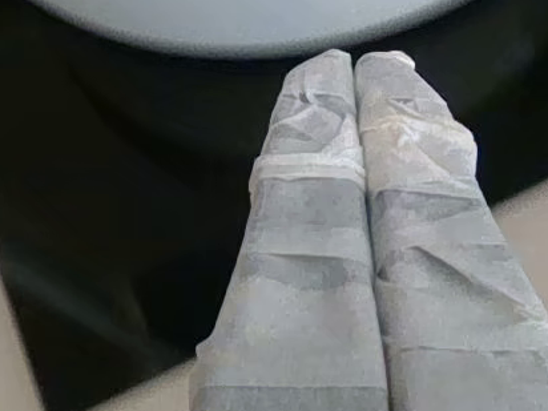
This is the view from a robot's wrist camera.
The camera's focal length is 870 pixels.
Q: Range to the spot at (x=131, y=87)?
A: about 0.339 m
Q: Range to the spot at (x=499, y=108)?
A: about 0.323 m
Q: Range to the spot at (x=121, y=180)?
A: about 0.328 m
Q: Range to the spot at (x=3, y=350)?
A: about 0.312 m
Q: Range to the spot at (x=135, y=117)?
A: about 0.335 m
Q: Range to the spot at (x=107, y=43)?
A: about 0.346 m
